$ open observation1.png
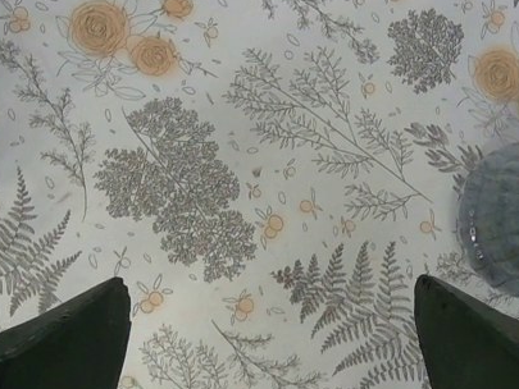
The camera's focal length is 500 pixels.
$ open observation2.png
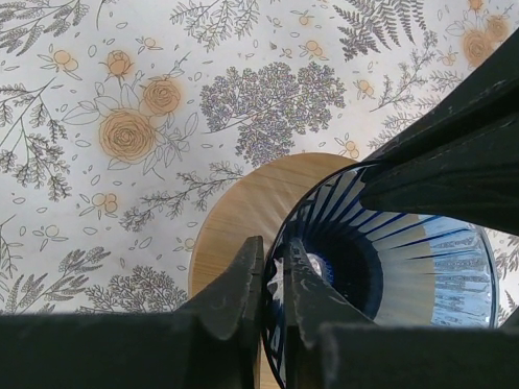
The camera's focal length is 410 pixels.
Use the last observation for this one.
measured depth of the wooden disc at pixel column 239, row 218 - 6.9 inches.
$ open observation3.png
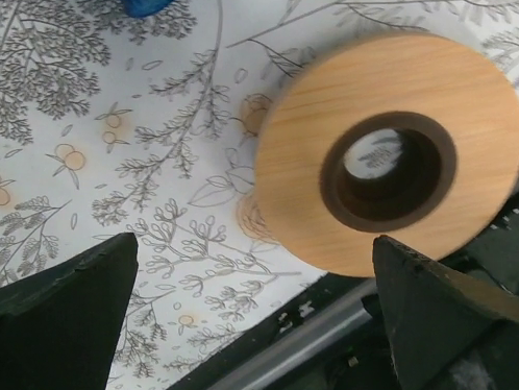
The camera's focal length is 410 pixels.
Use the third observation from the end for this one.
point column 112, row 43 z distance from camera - 13.8 inches.
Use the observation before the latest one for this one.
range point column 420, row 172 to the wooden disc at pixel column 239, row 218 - 3.1 inches.
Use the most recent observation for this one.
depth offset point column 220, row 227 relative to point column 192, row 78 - 1.7 inches.
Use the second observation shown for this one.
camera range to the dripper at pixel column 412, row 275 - 7.0 inches.
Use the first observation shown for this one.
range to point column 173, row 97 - 13.8 inches.
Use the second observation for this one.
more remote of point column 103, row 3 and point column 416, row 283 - Point column 103, row 3.
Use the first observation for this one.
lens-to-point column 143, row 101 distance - 13.7 inches.
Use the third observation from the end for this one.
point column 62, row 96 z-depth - 13.6 inches.
